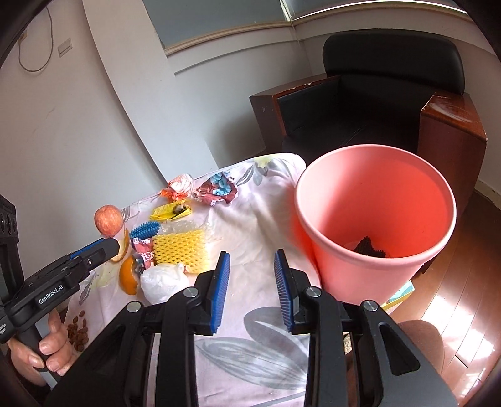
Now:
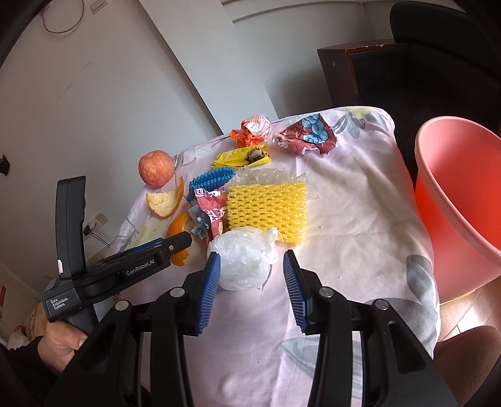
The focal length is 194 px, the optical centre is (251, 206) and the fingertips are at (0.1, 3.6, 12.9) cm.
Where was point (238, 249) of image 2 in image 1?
[159, 278]
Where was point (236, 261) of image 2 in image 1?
[156, 285]
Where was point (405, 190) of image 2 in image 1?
[285, 224]
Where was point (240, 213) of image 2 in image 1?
[163, 254]
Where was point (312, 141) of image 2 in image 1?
[219, 194]
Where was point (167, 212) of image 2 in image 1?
[118, 257]
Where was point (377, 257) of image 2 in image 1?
[260, 278]
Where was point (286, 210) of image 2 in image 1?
[191, 250]
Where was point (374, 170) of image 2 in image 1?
[262, 212]
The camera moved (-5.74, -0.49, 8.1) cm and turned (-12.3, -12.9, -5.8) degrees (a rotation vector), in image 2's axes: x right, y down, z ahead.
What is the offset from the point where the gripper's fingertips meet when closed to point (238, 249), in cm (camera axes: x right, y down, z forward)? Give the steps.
Same point in image 1: (159, 278)
Lens distortion: too large to triangulate
Estimated depth ≈ 14.7 cm
Right of the camera = (x − centre x) × depth ÷ focal length = (238 − 251) × 14.7 ÷ 194 = -1.0 cm
Down from the camera = (y − centre y) × depth ÷ focal length = (249 − 206) × 14.7 ÷ 194 = 3.3 cm
Offset = (right, down, depth) − fingertips = (-1.0, 3.3, 14.7) − (0.1, 3.6, 12.9) = (-1.1, -0.3, 1.8) cm
Between the fingers? no
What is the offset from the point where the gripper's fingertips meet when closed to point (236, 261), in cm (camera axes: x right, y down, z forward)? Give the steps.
Same point in image 1: (156, 285)
Lens distortion: too large to triangulate
Estimated depth ≈ 14.2 cm
Right of the camera ≈ -1.1 cm
Down from the camera ≈ 4.2 cm
Offset = (right, down, depth) − fingertips = (-1.1, 4.2, 14.2) − (0.1, 3.6, 12.9) = (-1.2, 0.6, 1.3) cm
Between the fingers? maybe
